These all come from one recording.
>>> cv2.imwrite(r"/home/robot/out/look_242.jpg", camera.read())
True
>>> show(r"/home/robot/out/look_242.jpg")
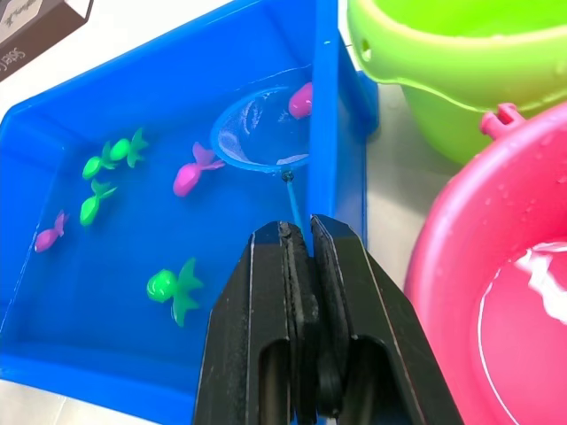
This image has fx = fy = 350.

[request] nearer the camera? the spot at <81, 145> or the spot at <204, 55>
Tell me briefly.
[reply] The closer one is the spot at <204, 55>.
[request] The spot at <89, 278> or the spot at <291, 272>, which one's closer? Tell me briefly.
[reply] Looks like the spot at <291, 272>.
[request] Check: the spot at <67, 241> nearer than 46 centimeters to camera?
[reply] yes
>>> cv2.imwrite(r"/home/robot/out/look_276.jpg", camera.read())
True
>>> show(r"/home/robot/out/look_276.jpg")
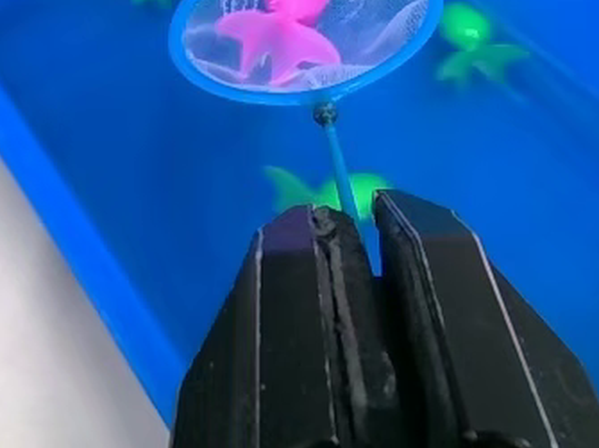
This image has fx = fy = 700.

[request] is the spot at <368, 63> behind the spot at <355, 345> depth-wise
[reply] yes
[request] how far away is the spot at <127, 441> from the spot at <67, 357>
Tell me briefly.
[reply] My estimate is 3.1 centimeters.
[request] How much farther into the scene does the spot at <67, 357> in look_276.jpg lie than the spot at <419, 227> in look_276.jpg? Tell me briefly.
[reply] Just about 13.0 centimeters.
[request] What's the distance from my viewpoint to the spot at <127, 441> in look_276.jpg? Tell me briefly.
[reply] Roughly 19.5 centimeters.
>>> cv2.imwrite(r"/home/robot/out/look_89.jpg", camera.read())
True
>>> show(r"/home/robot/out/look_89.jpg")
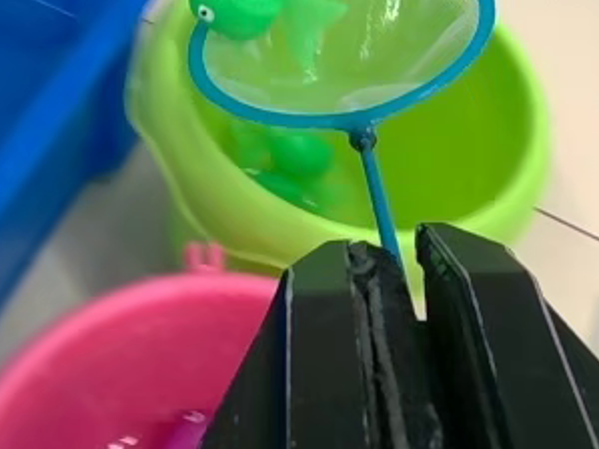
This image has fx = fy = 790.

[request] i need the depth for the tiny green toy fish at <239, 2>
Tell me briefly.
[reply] Around 23.8 centimeters.
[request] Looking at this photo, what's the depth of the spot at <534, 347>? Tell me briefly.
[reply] 6.5 centimeters or so.
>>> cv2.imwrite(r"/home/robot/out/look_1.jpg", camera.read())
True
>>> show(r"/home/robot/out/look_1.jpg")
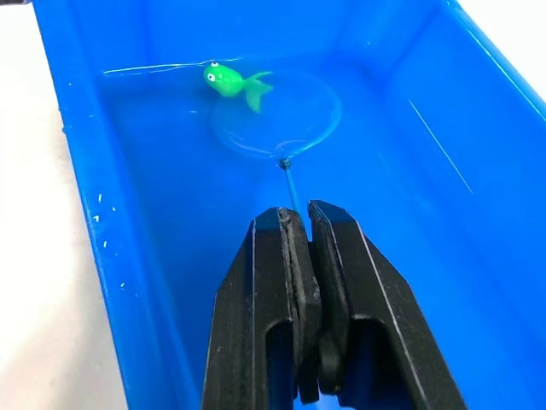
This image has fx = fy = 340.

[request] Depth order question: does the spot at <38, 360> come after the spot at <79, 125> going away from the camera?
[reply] yes
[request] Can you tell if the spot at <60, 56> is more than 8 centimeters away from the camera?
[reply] yes
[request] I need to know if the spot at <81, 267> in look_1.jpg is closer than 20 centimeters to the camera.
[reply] yes
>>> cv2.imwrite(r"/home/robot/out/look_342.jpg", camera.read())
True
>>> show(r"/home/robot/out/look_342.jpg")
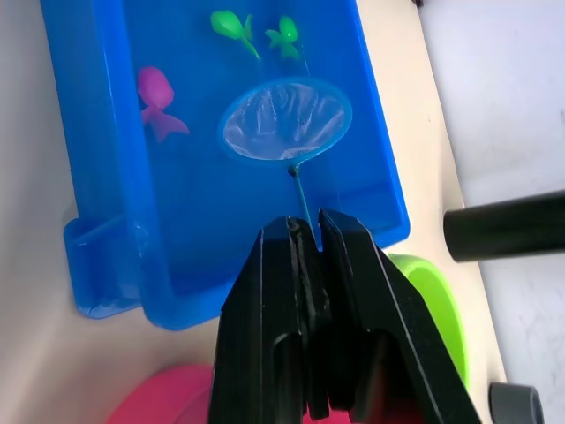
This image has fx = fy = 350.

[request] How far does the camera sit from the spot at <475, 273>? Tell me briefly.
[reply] The spot at <475, 273> sits about 53.0 centimeters away.
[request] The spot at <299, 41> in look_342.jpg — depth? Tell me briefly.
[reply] Estimated at 25.9 centimeters.
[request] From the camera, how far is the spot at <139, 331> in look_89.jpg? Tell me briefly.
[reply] Roughly 19.9 centimeters.
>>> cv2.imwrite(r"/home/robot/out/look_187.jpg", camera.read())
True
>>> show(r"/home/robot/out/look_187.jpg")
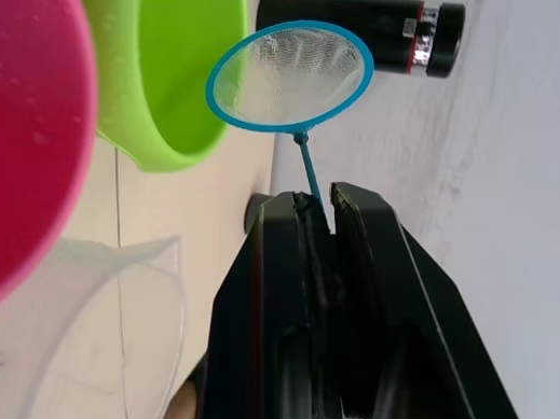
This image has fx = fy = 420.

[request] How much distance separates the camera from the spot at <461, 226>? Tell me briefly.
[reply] 67.5 centimeters.
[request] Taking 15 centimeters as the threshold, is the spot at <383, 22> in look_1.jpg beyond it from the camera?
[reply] yes
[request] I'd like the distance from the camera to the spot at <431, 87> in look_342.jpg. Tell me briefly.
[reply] It's roughly 54.3 centimeters from the lens.
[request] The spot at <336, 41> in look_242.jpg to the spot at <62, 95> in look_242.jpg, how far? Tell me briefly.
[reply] Roughly 22.4 centimeters.
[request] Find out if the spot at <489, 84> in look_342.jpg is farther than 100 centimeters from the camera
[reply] no
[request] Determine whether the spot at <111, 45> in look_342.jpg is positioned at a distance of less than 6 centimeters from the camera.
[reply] no
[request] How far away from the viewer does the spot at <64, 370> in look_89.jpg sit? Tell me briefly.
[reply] It's roughly 19.4 centimeters from the lens.
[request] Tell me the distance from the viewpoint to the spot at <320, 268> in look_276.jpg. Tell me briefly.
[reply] The spot at <320, 268> in look_276.jpg sits about 7.3 centimeters away.
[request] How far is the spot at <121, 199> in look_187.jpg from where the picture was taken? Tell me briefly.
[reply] The depth is 30.6 centimeters.
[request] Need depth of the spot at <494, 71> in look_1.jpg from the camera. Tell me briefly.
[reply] That's 16.8 centimeters.
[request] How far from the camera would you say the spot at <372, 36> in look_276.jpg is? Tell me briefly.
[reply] That's 18.7 centimeters.
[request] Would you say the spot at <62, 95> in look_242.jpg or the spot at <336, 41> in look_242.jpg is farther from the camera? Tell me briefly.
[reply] The spot at <62, 95> in look_242.jpg is further.
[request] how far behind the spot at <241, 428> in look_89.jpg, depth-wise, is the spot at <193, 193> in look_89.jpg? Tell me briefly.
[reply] Around 15.0 centimeters deeper.
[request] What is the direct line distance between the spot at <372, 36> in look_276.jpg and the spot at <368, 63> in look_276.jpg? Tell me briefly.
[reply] About 1.0 centimeters apart.
